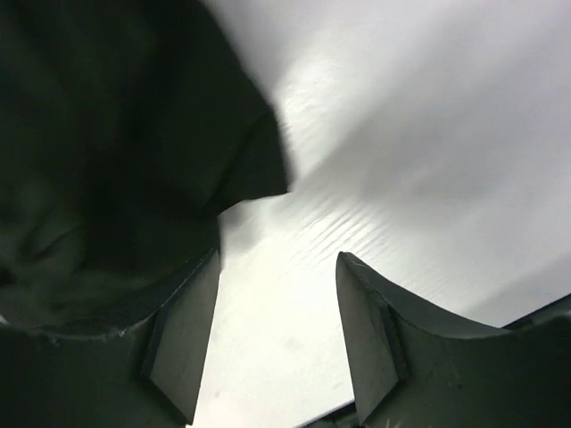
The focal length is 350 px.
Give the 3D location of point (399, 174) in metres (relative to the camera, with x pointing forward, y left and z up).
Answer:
(0.167, -0.055, 0.018)

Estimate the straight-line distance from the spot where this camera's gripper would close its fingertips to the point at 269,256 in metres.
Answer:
0.054

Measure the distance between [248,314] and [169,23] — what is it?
166 millimetres

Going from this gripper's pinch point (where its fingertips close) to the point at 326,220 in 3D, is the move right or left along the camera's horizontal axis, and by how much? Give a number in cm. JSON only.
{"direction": "right", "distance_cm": 2.6}

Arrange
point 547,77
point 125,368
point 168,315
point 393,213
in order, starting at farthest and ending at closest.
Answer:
1. point 393,213
2. point 547,77
3. point 168,315
4. point 125,368

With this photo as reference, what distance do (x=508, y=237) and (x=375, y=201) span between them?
64mm

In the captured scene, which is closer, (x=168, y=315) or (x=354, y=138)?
(x=168, y=315)

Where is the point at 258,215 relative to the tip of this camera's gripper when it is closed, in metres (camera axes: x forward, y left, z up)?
(0.045, 0.011, 0.017)

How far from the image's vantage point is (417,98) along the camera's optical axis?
153mm

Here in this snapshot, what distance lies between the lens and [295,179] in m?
0.181

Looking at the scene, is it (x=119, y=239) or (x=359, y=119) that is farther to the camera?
(x=119, y=239)

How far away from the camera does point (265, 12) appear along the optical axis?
155 millimetres

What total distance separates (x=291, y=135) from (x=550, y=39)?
110 millimetres

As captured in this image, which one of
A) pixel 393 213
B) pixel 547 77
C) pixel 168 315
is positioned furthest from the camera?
pixel 393 213

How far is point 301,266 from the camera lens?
7.88 inches

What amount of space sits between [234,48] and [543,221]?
0.536ft

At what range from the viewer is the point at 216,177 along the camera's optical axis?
0.178 m

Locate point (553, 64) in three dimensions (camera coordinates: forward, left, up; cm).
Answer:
(13.6, -10.6, 5.8)

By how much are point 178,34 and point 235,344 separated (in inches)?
7.39

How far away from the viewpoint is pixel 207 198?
18.2cm

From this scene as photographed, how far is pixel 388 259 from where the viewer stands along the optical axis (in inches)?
7.27

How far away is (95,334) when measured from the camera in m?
0.056

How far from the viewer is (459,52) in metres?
0.142

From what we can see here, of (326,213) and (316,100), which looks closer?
(316,100)

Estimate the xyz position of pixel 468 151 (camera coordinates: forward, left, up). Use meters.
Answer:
(0.155, -0.083, 0.027)

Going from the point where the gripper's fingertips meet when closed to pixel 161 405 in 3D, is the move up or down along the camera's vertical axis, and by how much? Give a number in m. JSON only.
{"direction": "down", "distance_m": 0.025}

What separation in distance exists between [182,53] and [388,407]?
15.6 cm
